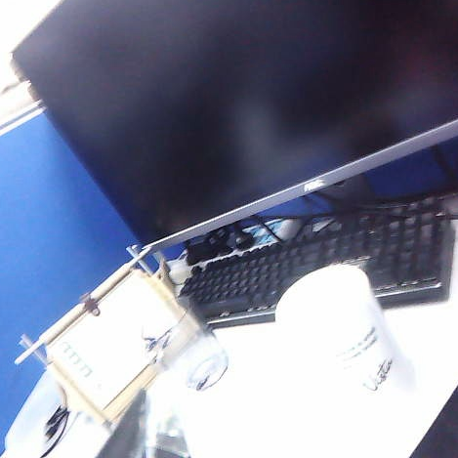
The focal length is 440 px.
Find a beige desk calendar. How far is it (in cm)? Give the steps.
Pixel: (110, 346)
Edges: (63, 392), (170, 289)
Span in the image = sqrt((170 - 63)**2 + (392 - 289)**2) = 149 px
Real span ~ 20.9 cm
Distance = focal length * real span / span in the image = 440 * 20.9 / 149 = 61.7 cm
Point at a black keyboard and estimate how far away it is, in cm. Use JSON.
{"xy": [400, 243], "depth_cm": 51.9}
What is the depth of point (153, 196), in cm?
67.2
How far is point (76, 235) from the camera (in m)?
0.927
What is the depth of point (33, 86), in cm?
64.6
